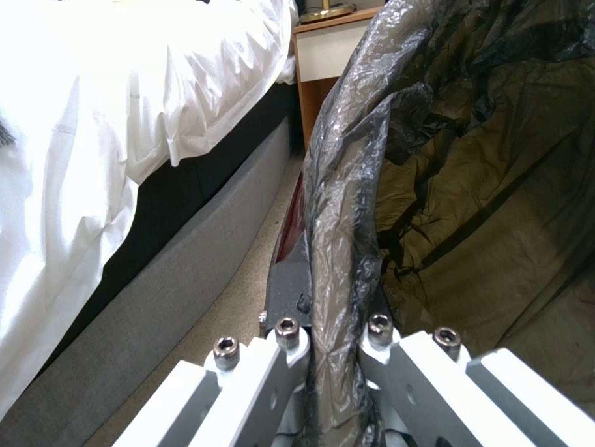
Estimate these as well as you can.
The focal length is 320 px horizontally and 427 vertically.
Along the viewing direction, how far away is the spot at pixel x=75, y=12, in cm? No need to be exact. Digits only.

52

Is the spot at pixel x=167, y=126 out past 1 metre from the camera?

no

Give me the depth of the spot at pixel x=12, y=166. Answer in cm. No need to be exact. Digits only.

39

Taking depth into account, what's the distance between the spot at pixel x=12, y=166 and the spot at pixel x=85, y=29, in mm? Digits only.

222

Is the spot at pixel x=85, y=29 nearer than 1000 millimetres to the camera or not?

yes

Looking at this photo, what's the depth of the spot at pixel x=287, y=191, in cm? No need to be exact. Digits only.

128

